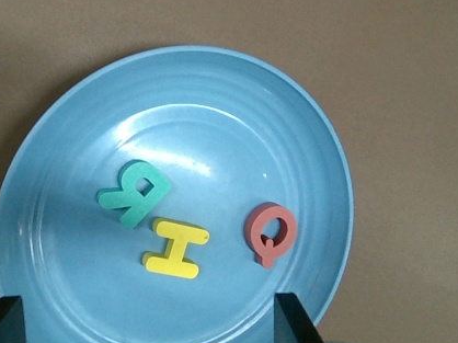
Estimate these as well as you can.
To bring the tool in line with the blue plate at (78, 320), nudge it left.
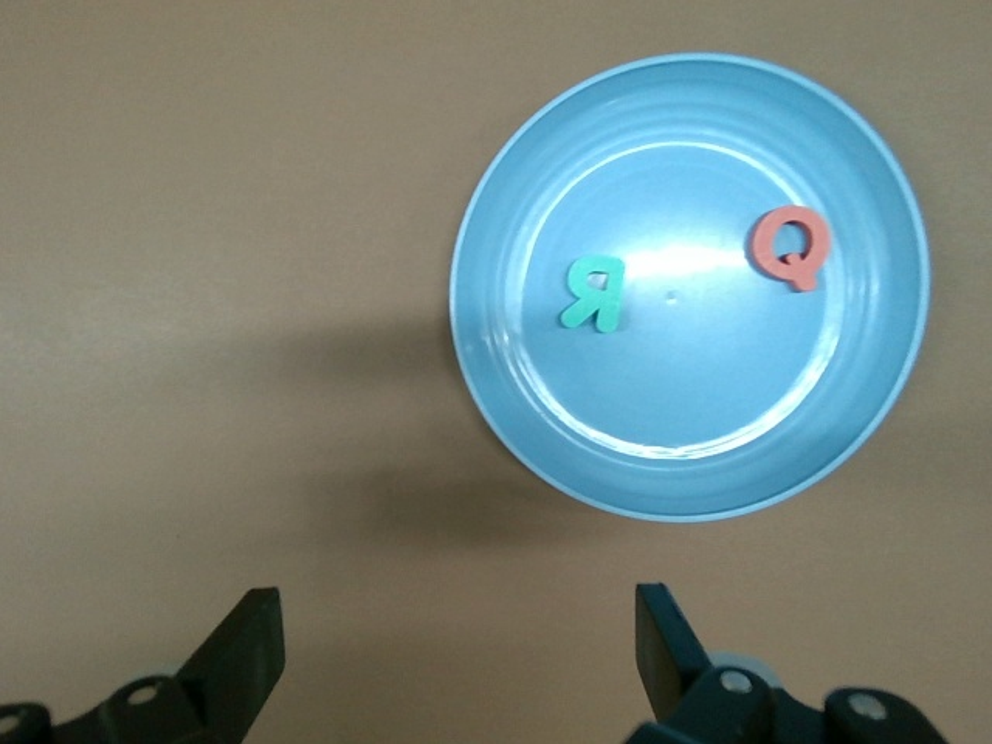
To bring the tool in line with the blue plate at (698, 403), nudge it right.
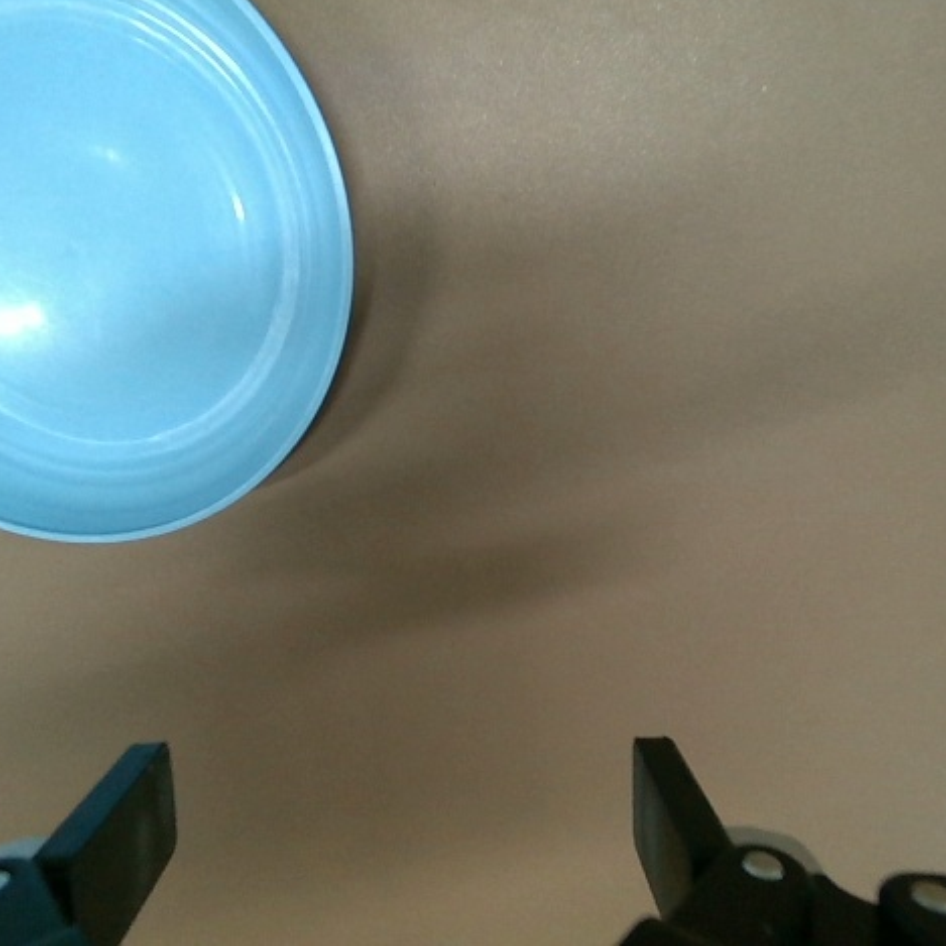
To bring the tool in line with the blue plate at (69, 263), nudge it left.
